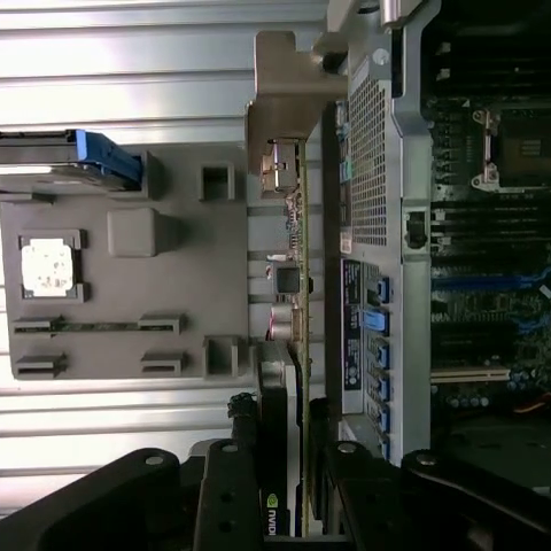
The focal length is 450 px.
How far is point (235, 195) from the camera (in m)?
0.402
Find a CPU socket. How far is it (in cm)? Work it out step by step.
Position in the image: (529, 140)
Edges: (528, 105), (528, 191)
Size in the image = 191 - 105 = 86 px
Physical size ~ 7.3 cm
Depth = focal length * physical size / size in the image = 450 * 7.3 / 86 = 38.2 cm
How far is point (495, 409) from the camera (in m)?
0.406
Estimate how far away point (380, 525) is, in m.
0.076
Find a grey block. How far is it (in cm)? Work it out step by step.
Position in the image: (139, 232)
Edges: (141, 208), (141, 256)
Size in the image = 256 - 208 = 48 px
Physical size ~ 2.8 cm
Depth = focal length * physical size / size in the image = 450 * 2.8 / 48 = 26.2 cm
